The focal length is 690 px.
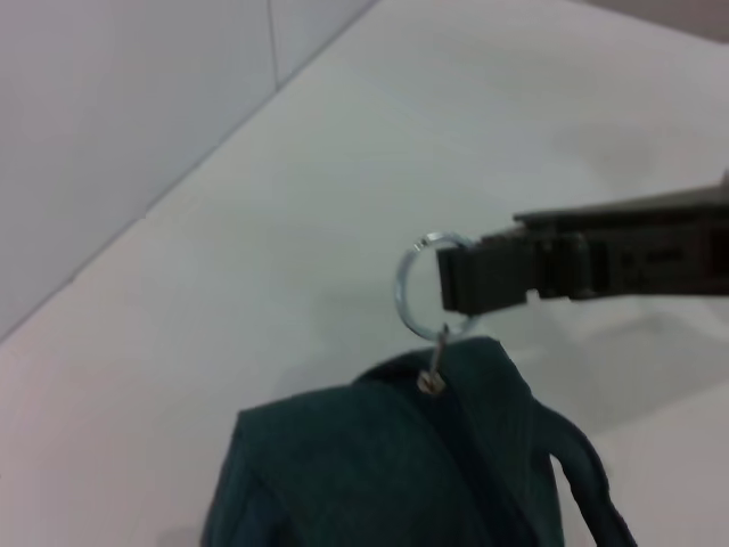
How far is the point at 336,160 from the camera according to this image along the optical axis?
0.553 meters

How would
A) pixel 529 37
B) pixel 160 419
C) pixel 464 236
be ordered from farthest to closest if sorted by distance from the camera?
1. pixel 529 37
2. pixel 464 236
3. pixel 160 419

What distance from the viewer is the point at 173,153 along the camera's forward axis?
506 mm

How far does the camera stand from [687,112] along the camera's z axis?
61.3 centimetres

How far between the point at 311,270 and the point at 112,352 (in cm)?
14.1

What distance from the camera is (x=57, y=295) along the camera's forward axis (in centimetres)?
46.6

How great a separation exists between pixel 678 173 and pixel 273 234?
0.328 meters

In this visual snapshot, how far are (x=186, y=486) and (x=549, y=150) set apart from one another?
380 millimetres

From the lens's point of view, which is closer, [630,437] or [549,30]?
[630,437]

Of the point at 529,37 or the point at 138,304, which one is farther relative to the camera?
the point at 529,37

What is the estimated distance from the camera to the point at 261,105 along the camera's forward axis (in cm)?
58.2

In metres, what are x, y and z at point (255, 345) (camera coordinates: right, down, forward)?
(-0.066, 0.045, 0.449)

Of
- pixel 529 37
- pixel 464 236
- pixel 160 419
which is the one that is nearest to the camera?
pixel 160 419

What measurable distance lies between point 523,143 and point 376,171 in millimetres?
128

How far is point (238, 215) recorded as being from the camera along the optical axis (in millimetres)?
514

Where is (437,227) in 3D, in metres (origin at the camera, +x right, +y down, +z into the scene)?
(0.060, -0.037, 0.515)

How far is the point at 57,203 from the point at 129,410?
13.4 cm

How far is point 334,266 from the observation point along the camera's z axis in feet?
1.608

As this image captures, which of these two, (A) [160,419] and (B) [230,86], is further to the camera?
(B) [230,86]

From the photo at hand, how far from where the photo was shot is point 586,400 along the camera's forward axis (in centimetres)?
43.5

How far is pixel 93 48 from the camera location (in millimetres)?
394

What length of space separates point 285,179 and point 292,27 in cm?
12.9

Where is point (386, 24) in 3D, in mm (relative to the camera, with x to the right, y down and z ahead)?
(28, -240, 664)
